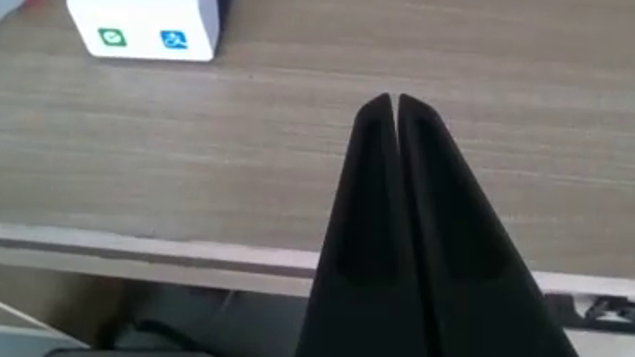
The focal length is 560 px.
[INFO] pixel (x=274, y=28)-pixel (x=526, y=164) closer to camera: Pixel (x=526, y=164).
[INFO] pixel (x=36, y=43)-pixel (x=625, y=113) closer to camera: Pixel (x=625, y=113).
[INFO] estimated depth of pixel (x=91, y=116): 40.0 centimeters.
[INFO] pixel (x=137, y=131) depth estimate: 39.2 centimeters.
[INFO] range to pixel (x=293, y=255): 34.9 centimeters.
